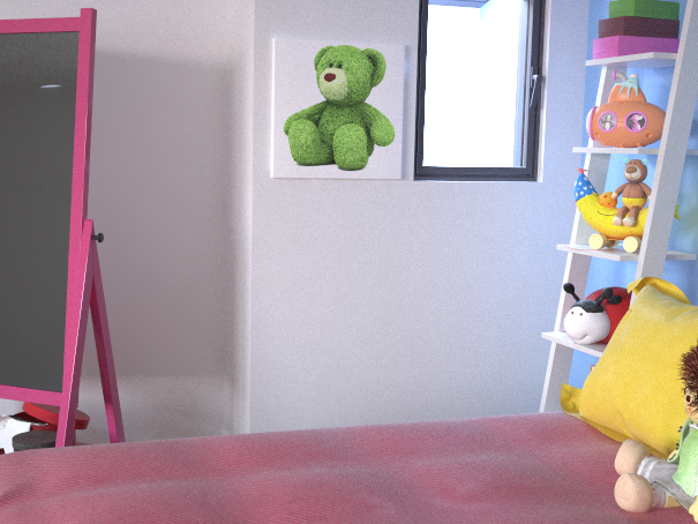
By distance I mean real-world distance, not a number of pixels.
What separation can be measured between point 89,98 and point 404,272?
1.21 meters

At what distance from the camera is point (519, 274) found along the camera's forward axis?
12.0ft

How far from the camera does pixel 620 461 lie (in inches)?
79.3

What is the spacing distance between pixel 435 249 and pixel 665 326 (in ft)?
4.41

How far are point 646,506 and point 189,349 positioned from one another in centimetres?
211

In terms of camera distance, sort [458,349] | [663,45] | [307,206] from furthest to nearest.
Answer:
[458,349] > [307,206] > [663,45]

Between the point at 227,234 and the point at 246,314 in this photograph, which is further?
the point at 227,234

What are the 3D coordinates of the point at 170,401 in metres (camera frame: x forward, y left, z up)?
(3.63, 0.64, -0.50)

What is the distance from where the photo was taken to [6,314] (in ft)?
9.83

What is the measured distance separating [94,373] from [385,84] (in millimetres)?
1407

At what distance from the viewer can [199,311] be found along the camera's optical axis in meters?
3.63

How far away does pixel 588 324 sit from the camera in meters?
3.02

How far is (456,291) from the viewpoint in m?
3.57

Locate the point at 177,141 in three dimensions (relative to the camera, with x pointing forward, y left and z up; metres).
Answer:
(3.54, 0.60, 0.42)

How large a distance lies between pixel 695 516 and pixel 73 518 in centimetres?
109

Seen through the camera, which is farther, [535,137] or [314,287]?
[535,137]

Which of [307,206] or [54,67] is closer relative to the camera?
[54,67]

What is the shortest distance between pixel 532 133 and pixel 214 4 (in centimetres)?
120

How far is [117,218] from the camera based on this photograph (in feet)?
11.5

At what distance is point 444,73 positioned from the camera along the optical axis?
3526mm

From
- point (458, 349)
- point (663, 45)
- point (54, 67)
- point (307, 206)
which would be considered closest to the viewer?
point (54, 67)

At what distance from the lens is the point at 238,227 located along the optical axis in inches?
136

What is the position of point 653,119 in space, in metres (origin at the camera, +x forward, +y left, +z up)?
(3.03, -0.89, 0.42)
